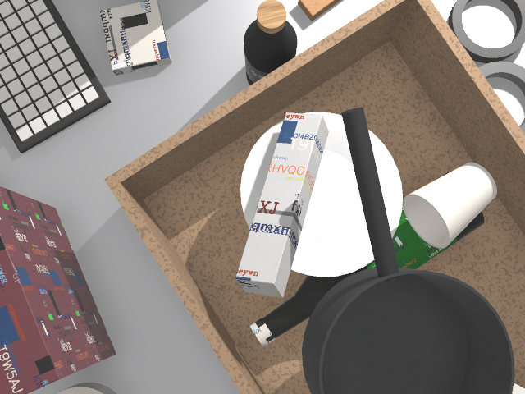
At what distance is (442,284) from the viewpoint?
35.46 inches

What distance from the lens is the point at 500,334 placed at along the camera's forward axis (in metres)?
0.84

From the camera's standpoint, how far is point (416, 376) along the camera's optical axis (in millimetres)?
932

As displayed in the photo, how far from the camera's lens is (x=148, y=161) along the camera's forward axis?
0.88 meters

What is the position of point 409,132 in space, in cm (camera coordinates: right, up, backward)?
(18.7, 8.2, -105.0)

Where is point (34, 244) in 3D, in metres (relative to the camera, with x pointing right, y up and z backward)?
(-0.236, -0.049, -0.858)

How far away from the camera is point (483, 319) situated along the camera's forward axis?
0.87 metres

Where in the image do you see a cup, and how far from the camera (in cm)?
(450, 203), 89.0 cm

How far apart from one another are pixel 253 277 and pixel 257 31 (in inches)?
10.12

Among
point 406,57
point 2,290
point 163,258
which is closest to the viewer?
point 2,290

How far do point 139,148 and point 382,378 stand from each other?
0.41 meters

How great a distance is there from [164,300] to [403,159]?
1.142 ft

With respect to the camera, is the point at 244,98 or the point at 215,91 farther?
the point at 215,91

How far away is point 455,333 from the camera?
93.9 cm

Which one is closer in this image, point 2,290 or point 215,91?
point 2,290

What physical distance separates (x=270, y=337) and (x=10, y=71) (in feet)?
1.53

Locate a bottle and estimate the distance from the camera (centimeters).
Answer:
(268, 41), 87.3 centimeters

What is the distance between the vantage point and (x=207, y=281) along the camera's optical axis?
40.53 inches

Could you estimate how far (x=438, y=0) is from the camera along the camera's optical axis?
1.07 meters
